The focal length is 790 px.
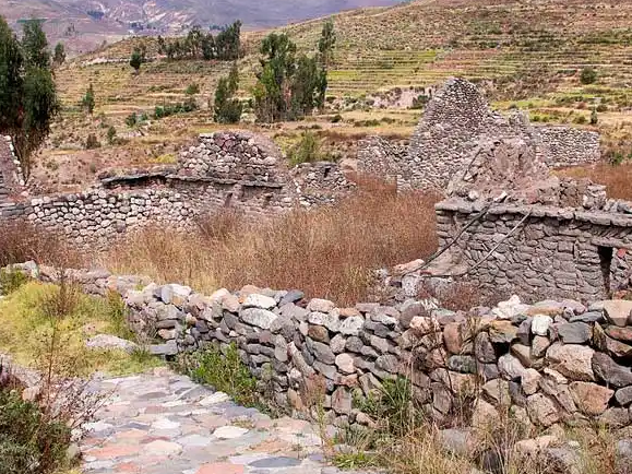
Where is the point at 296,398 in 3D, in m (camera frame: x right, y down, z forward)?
(-0.15, 1.24, 6.16)

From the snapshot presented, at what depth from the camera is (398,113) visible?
50.4 metres

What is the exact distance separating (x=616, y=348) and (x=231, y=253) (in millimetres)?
6739

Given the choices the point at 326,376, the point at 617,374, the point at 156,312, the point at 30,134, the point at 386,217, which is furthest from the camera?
the point at 30,134

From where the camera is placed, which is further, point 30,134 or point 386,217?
point 30,134

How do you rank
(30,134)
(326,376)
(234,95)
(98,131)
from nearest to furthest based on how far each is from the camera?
(326,376)
(30,134)
(98,131)
(234,95)

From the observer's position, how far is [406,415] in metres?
5.35

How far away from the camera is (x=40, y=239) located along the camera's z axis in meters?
13.1

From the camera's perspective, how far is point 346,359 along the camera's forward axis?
581 cm

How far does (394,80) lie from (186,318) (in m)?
64.2

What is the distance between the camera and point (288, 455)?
5156 mm

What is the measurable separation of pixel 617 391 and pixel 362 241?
7014 mm

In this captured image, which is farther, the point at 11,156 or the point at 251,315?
the point at 11,156

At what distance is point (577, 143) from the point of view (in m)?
25.7

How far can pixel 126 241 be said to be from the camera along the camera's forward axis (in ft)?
45.2

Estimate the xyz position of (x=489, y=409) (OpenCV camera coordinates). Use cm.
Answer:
(107, 106, 487)

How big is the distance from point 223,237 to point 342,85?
59095 millimetres

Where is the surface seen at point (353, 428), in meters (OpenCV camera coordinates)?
(0.26, 1.33, 5.51)

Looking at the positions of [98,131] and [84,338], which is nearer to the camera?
[84,338]

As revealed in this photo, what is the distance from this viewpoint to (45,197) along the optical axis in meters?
14.2

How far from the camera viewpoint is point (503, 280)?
10.5 m

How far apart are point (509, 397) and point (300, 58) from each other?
52627 millimetres

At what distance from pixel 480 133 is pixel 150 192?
8.16 m
